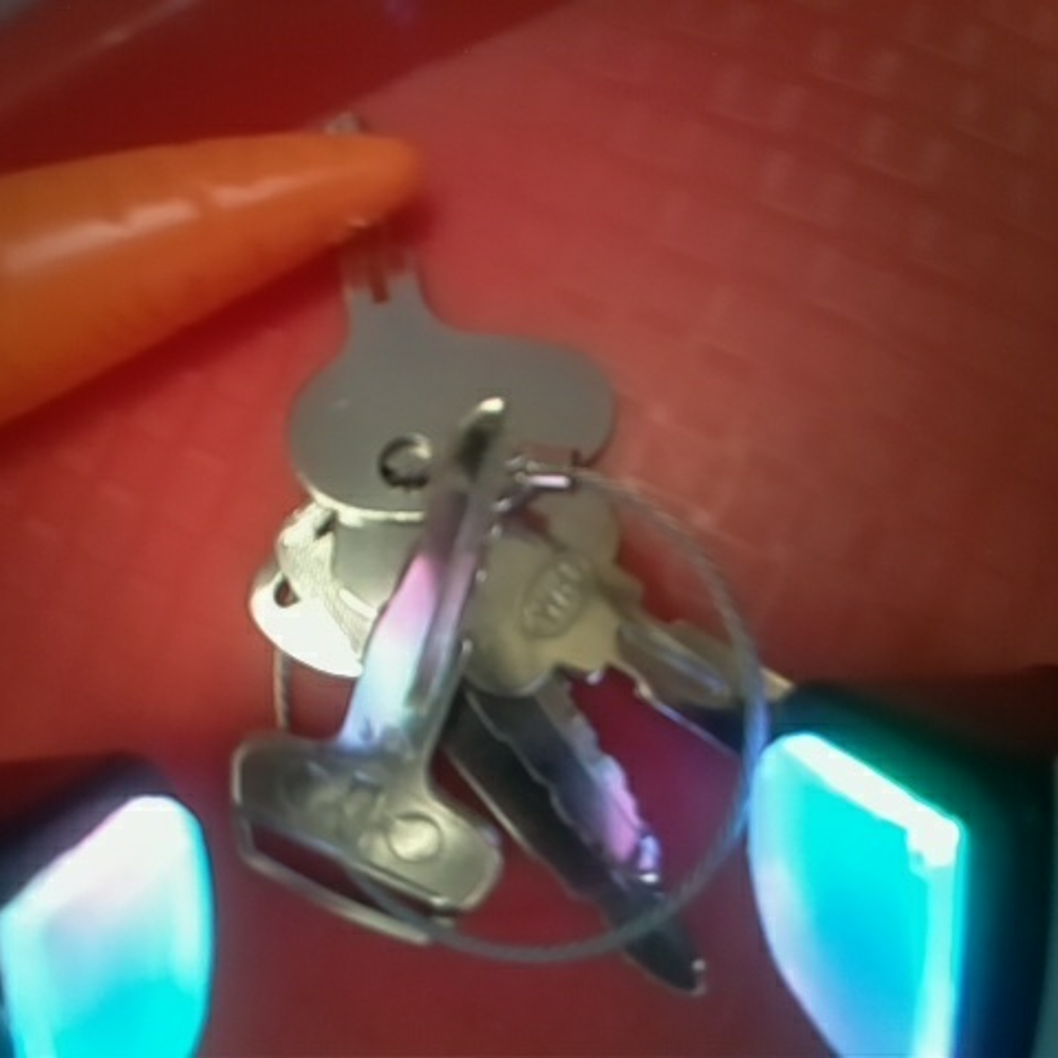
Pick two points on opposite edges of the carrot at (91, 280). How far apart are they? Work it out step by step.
Actual span ≈ 2.0 cm
Opposite edges: (46, 168), (124, 360)
Span in pixels = sqrt((124 - 46)^2 + (360 - 168)^2) = 207 px
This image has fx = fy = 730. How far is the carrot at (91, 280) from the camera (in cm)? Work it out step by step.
Depth = focal length * actual span / span in pixels = 730 * 2.0 / 207 = 7.1 cm
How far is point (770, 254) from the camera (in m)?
0.075
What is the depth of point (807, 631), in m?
0.073
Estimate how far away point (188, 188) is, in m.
0.069
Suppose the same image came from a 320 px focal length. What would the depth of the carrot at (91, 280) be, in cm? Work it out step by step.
Depth = focal length * actual span / span in pixels = 320 * 2.0 / 207 = 3.1 cm
